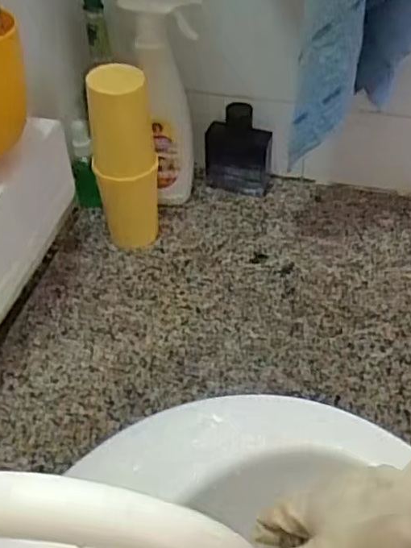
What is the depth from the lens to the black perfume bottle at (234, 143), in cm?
79.9
